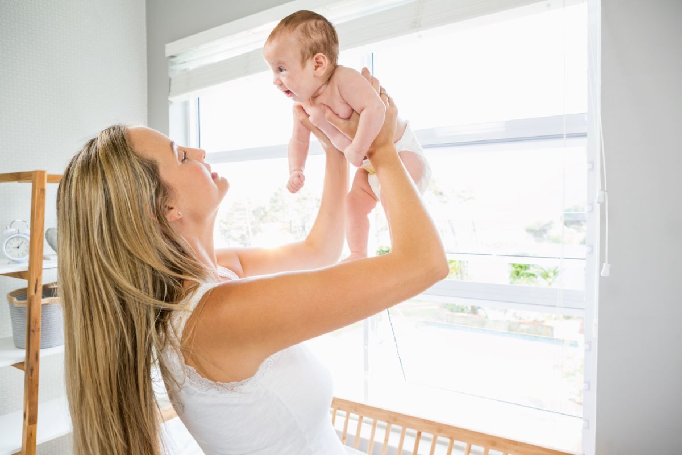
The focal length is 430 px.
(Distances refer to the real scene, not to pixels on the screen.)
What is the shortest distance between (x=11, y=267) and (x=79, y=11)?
1.62 meters

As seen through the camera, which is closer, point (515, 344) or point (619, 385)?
point (619, 385)

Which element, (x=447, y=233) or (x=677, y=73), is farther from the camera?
(x=447, y=233)

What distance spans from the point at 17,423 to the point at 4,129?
4.87ft

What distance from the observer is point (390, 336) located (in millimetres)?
2164

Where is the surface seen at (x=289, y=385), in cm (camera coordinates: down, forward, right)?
(31, 85, -10)

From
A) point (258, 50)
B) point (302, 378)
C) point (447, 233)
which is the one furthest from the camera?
point (258, 50)

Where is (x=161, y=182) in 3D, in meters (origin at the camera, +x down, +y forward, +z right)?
(-0.09, 0.84, -0.35)

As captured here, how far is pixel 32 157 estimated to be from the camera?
7.80 feet

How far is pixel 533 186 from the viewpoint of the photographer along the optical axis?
174cm

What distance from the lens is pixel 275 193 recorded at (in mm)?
2561

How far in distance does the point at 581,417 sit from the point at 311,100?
1549 millimetres

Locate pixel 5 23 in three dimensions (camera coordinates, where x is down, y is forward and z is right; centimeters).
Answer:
(-107, 227, -177)

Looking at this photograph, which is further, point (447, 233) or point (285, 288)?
point (447, 233)

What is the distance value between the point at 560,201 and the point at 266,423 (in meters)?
1.39

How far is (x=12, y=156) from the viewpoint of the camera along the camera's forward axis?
2287 mm

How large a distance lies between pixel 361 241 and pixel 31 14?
2.42m

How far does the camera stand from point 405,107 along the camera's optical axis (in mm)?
2049

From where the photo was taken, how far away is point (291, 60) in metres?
1.08

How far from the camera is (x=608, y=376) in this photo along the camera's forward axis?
137 cm

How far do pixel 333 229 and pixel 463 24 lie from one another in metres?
1.02

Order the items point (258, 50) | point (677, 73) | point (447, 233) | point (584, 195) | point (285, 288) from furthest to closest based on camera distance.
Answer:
point (258, 50), point (447, 233), point (584, 195), point (677, 73), point (285, 288)

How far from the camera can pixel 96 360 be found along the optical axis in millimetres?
804
